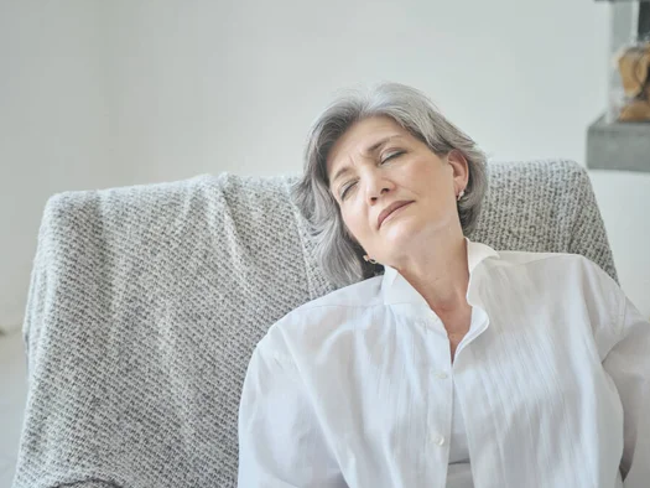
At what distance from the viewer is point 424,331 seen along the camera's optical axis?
4.39 feet

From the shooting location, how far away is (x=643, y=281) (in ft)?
8.52

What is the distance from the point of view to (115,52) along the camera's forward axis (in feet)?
11.0

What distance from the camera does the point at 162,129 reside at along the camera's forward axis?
3373 mm

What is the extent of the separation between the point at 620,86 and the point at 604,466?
124 cm

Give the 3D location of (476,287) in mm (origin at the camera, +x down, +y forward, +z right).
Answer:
(75, 1361, 257)

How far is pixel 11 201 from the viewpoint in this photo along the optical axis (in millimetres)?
3160

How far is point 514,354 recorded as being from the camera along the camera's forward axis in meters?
1.30

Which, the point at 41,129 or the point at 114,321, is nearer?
the point at 114,321

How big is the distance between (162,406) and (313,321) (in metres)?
0.31

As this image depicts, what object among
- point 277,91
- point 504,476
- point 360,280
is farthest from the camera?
point 277,91

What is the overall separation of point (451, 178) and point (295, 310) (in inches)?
14.2

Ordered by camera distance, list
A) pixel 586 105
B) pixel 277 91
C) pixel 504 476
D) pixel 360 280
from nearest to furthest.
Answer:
pixel 504 476 < pixel 360 280 < pixel 586 105 < pixel 277 91

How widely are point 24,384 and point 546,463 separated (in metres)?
2.13

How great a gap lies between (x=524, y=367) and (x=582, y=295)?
0.17 metres

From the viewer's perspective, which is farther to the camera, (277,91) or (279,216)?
(277,91)

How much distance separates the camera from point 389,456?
1.24m

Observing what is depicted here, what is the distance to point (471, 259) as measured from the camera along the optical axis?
1.39m

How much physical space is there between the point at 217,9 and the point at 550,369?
88.9 inches

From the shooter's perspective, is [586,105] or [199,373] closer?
[199,373]

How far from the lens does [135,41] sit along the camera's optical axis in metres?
3.30

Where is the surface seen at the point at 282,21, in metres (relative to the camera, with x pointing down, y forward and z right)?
(-0.83, 2.96, -0.16)

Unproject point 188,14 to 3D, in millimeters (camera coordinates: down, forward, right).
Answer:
(-909, 3151, -539)
